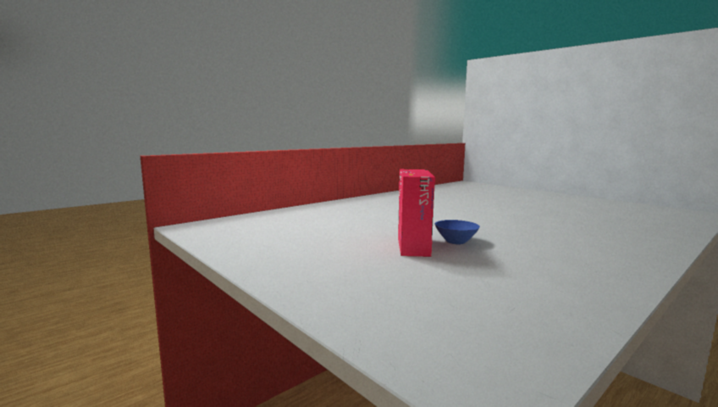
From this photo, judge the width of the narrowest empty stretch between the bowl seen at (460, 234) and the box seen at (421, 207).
approximately 19 millimeters
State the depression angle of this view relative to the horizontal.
approximately 11 degrees
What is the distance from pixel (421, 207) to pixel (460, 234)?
approximately 130 millimeters
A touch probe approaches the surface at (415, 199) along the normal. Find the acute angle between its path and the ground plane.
approximately 0 degrees
